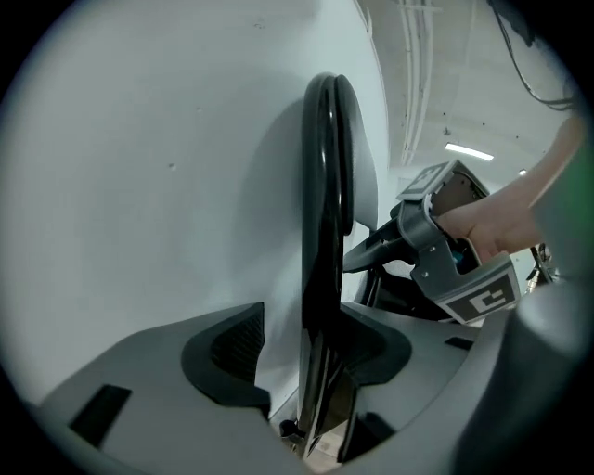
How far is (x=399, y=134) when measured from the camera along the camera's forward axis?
2.110 meters

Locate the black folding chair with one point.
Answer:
[325,185]

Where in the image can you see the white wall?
(140, 140)
